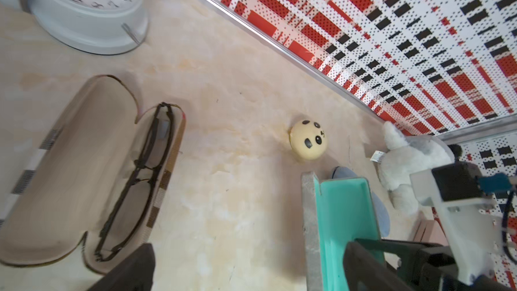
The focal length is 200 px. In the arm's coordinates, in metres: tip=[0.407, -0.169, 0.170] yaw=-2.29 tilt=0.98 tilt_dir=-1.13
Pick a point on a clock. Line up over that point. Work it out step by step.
Clock: pixel (87, 22)
Going straight down, the gripper lands at: (177, 240)
Gap right in the picture ≈ -0.125 m
Gap up in the picture ≈ 0.193 m
Picture right, in the arm's axes = (cos(yaw), sin(yaw)) = (cos(-2.29), sin(-2.29)) = (-0.659, -0.752)
Picture up, in the arm's axes = (-sin(yaw), cos(yaw)) = (0.752, -0.659)
Move = gap right × picture right + gap up × picture up = -0.125 × (-0.659, -0.752) + 0.193 × (0.752, -0.659) = (0.228, -0.033) m
Goal = tip + move = (0.407, -0.169) + (0.228, -0.033) = (0.635, -0.202) m
Length of the move = √(0.228² + (-0.033)²) = 0.230 m
Lined up already (within 0.02 m)? 0.230 ≥ 0.02, so no
